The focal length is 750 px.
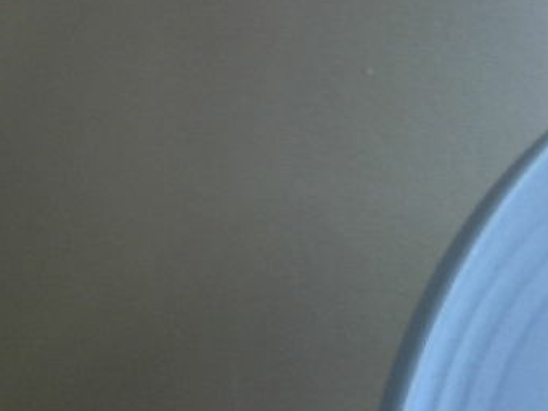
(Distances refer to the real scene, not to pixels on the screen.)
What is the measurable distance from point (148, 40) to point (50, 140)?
1.62 inches

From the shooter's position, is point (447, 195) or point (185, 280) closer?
point (185, 280)

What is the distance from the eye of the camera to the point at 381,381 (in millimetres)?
263

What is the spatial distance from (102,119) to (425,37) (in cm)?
11.8

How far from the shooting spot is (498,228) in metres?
0.170

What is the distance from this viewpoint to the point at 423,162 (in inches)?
10.46

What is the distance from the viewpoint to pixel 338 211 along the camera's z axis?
0.253 m

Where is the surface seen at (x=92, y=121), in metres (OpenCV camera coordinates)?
(-0.052, -0.024, 0.218)

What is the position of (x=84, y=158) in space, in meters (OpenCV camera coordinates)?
(-0.054, -0.014, 0.217)

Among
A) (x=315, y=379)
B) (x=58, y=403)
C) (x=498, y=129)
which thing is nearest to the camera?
(x=58, y=403)

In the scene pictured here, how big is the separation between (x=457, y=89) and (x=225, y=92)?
0.090 meters

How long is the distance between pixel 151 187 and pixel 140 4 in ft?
0.179

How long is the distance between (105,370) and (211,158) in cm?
7.0

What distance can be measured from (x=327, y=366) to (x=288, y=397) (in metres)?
0.017

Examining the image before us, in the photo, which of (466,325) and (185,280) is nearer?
(466,325)

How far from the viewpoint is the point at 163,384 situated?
23.1 centimetres

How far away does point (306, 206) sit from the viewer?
24.8cm

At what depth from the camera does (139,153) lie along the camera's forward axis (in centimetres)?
22.4

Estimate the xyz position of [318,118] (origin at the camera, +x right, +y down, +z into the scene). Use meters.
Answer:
(0.015, -0.029, 0.247)

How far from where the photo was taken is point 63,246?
0.710 feet

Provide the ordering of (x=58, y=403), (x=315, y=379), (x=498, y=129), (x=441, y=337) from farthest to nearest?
(x=498, y=129)
(x=315, y=379)
(x=58, y=403)
(x=441, y=337)

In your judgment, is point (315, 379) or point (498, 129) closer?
point (315, 379)

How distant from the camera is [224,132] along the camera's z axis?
0.234 m
